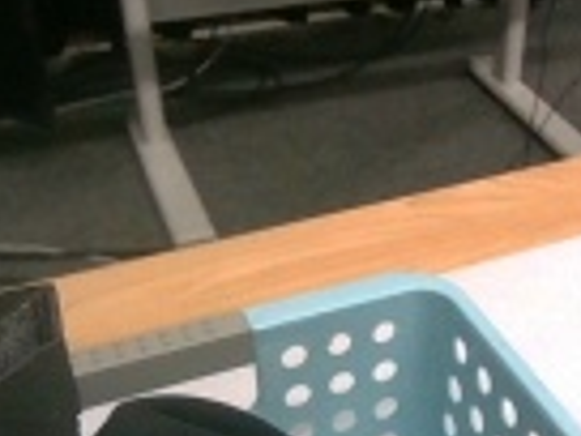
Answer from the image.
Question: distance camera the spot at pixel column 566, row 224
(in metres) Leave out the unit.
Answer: 0.493

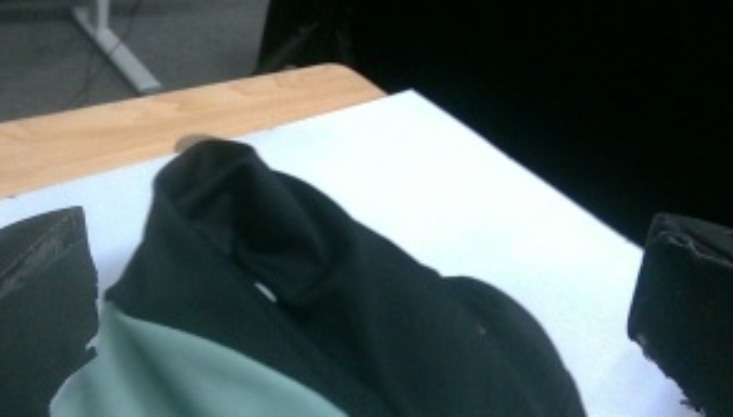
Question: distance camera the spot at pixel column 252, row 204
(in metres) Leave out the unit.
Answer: 0.213

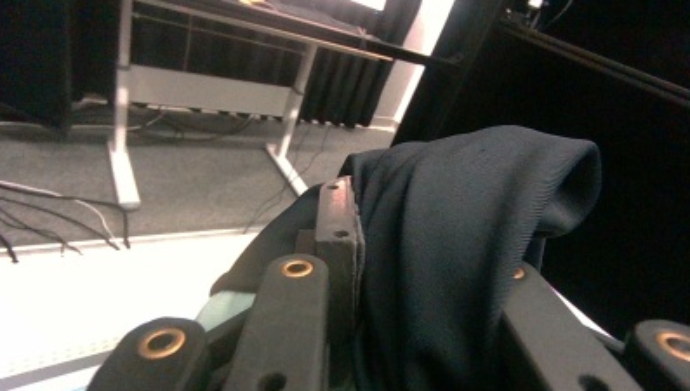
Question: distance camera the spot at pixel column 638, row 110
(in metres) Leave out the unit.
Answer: 1.091

